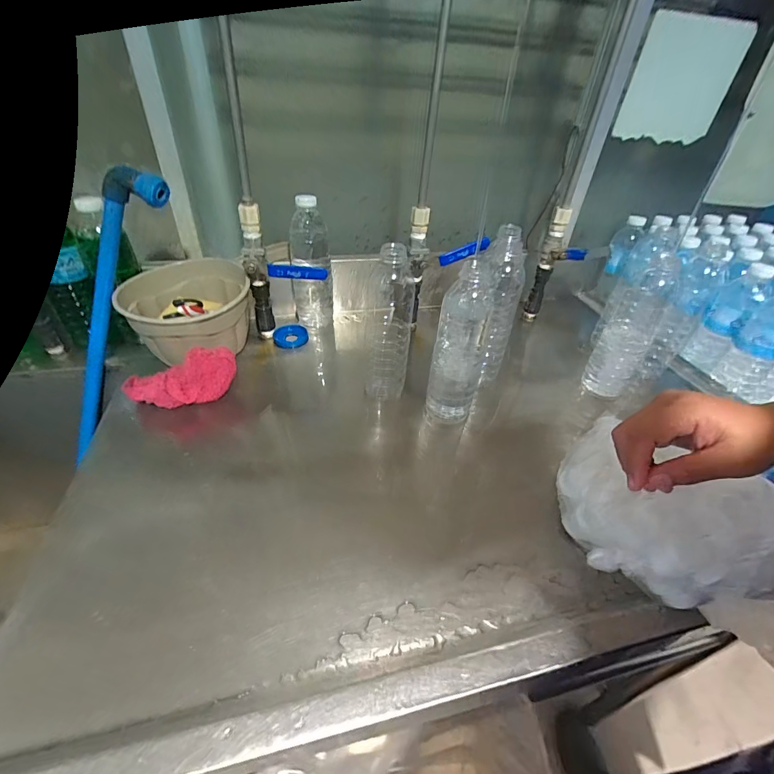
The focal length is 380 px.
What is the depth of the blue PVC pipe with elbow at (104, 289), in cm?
52.9
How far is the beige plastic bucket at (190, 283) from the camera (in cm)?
56.3
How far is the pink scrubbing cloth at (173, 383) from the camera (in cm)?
49.7
